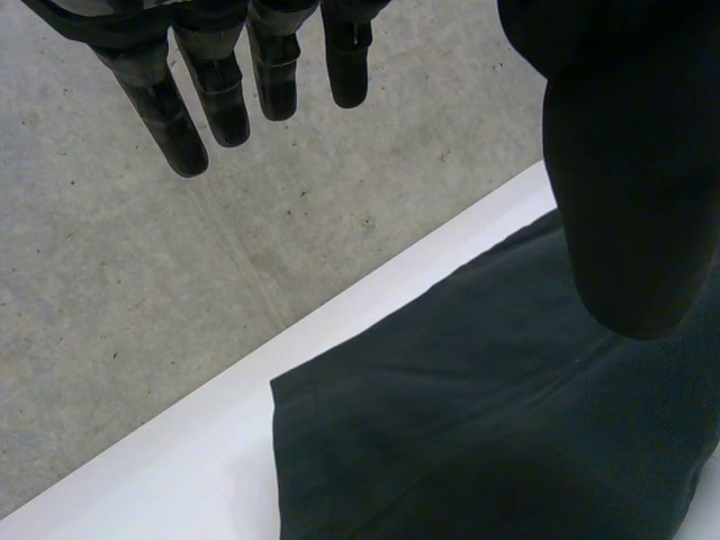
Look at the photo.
Input: Looking at this photo, what's the depth of point 203,209?
Output: 24.8 inches.
Input: How far is point 434,30 located from point 110,305?
Output: 28.1 inches.
Input: What distance is point 452,29 from the camera at?
Output: 32.6 inches.
Input: Please report how much more distance separates the camera from point 434,30 than from point 500,233.
Output: 9.3 inches.
Input: Camera distance of point 110,305?
Output: 22.8 inches.
Input: Estimate how far from the lens point 30,108 is.
Output: 21.3 inches.
Input: Where along the depth axis is point 162,228, counting from the camera?
Output: 23.9 inches.
